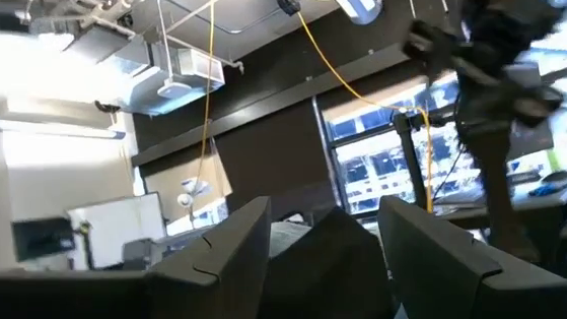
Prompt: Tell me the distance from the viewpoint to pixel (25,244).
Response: 243.0 cm.

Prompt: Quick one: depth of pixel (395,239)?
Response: 9.1 cm.

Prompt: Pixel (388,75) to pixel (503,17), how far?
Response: 290.1 cm.

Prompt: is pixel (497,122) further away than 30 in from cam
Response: No.

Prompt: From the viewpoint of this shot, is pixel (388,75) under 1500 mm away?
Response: No.

